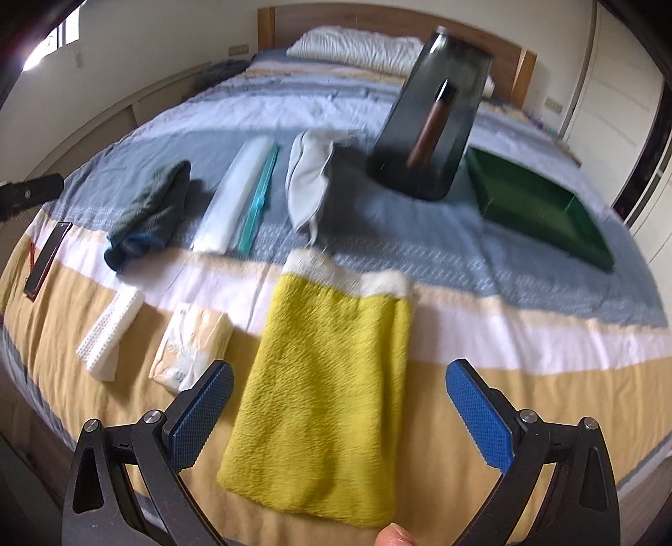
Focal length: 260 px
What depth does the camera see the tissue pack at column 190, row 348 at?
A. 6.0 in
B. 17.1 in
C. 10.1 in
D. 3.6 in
A
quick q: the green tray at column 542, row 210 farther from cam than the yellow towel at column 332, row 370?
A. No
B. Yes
B
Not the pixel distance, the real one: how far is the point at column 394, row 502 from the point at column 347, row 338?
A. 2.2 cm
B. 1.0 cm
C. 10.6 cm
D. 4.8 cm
C
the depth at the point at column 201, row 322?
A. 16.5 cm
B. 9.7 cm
A
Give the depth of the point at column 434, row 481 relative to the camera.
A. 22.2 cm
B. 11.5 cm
B
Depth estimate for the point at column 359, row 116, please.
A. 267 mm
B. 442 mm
B
